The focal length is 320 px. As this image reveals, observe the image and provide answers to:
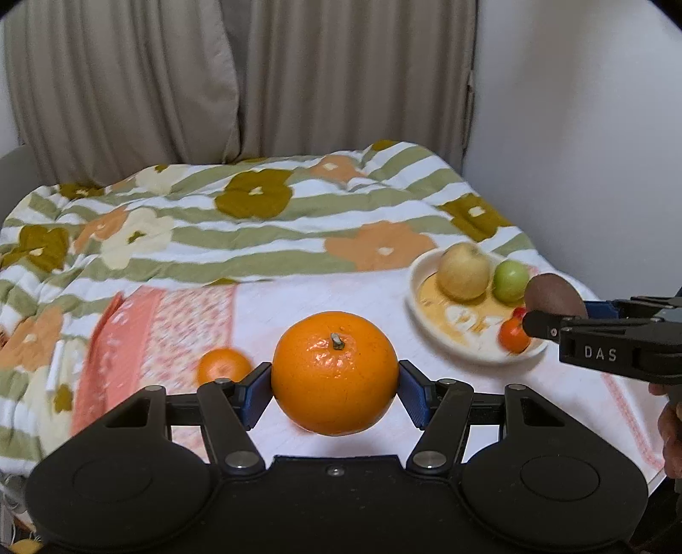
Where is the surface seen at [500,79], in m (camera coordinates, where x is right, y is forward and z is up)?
(0.656, 0.923, 0.861)

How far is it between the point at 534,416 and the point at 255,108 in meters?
1.30

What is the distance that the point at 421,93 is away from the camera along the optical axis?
46.08 inches

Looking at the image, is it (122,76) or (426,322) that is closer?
(426,322)

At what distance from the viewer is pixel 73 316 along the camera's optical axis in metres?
0.58

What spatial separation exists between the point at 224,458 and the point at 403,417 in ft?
0.81

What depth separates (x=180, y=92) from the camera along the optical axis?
0.91 meters

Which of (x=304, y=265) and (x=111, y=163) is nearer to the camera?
(x=304, y=265)

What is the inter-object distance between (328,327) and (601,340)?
0.14 meters

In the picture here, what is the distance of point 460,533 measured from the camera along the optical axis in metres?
0.04

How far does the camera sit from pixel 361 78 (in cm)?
109.7

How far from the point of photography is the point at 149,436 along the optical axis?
2.50 inches

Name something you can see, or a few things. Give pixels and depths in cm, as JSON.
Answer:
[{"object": "striped flowered quilt", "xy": [255, 221], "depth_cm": 86.5}, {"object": "pink floral strip", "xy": [179, 324], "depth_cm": 35.1}, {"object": "white cloth", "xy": [332, 298], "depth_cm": 39.2}, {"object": "large orange", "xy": [335, 379], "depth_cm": 12.1}]

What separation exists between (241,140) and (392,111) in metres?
0.66

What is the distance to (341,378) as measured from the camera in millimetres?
121

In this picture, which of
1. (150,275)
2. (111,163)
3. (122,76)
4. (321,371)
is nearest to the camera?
(321,371)

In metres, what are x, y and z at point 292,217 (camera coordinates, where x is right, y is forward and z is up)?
(-0.121, 0.862, 0.219)

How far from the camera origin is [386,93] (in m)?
1.15
